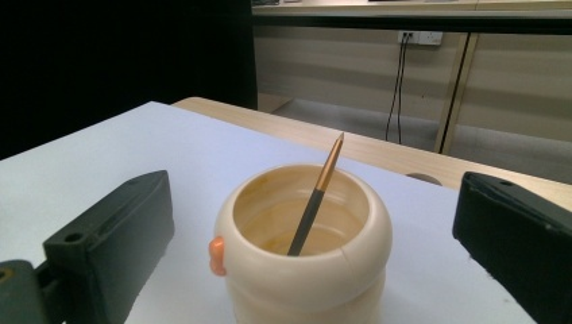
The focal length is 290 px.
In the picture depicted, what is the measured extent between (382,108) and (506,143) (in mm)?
616

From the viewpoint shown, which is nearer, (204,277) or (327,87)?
(204,277)

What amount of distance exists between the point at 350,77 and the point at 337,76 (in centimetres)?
6.5

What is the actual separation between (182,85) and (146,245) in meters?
1.47

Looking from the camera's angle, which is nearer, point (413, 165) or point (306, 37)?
point (413, 165)

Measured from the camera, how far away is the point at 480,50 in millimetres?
1149

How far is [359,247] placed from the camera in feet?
0.46

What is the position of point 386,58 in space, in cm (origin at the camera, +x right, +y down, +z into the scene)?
(46.3, -47.1, 134.1)

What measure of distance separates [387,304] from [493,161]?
1.52 m

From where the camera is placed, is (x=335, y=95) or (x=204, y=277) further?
(x=335, y=95)

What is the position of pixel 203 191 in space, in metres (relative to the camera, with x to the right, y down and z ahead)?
(-0.097, 0.035, 0.347)

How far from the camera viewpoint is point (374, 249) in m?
0.14

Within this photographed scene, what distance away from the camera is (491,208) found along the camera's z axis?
0.07m

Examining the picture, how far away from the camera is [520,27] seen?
773 millimetres

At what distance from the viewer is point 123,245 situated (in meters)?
0.07

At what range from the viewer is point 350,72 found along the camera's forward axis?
4.822ft

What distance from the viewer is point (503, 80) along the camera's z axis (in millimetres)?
1153
